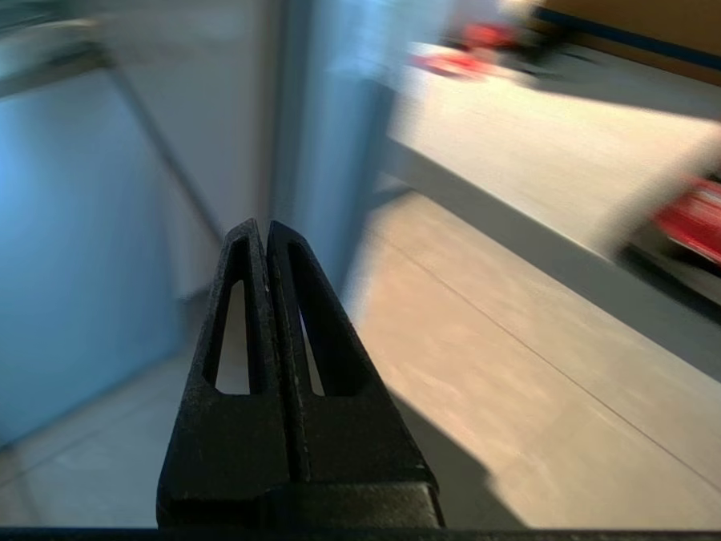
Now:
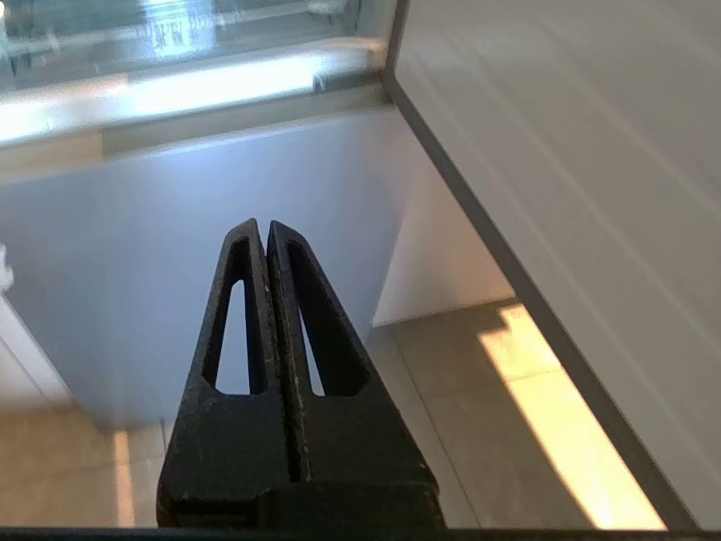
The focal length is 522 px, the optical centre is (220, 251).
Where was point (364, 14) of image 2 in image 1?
[71, 2]
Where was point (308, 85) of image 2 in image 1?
[39, 61]
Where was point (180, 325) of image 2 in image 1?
out of view
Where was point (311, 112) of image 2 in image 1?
[47, 80]
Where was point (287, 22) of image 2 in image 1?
[6, 14]
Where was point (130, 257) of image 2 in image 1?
out of view
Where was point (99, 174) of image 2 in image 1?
out of view
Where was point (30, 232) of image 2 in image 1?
out of view
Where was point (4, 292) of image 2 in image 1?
out of view
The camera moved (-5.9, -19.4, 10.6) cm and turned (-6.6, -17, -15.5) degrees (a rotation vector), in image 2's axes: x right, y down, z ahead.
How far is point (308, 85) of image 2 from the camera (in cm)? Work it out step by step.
In image 1: (39, 61)
Lens distortion: small
Without the rotation = (39, 61) rotated by (6.6, 17, 15.5) degrees = (259, -22)
Parallax in y = -22 − 85 = -107 px
Pixels from centre = -22 − 251 = -273 px
Depth = (focal length × move down − pixels from centre × move ahead) / parallax = (522 × (-19.4) − (-273) × 10.6) / (-107) = (-10126.8 − (-2893.8)) / (-107) = -7233 / (-107) = 67.6 cm
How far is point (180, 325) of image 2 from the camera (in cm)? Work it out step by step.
In image 1: out of view, so can't triangulate
Depth by eye ≈ 93.4 cm
